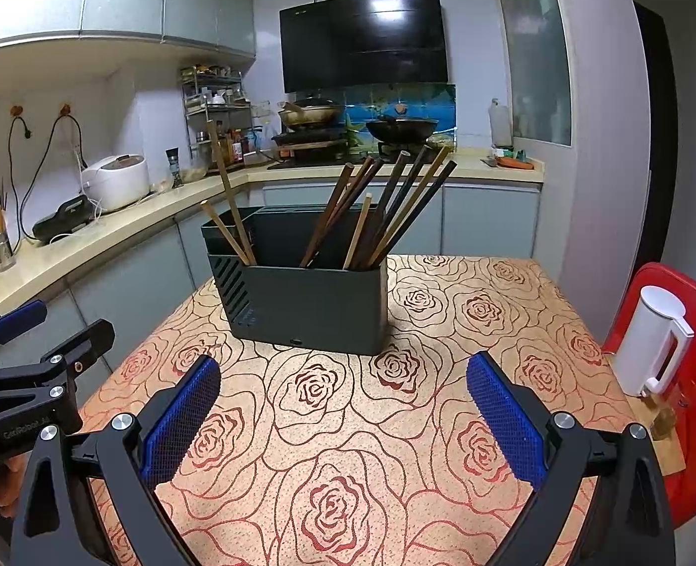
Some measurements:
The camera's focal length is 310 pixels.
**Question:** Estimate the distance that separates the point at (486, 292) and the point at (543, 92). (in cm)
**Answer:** 94.1 centimetres

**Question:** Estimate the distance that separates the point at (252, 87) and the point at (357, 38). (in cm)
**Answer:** 71.1 centimetres

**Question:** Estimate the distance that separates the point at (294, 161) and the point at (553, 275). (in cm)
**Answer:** 118.6 centimetres

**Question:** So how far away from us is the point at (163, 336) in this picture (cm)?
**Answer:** 41.3 centimetres

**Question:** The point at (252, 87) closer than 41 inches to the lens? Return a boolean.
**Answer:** false

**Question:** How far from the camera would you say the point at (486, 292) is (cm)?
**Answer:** 46.1 centimetres

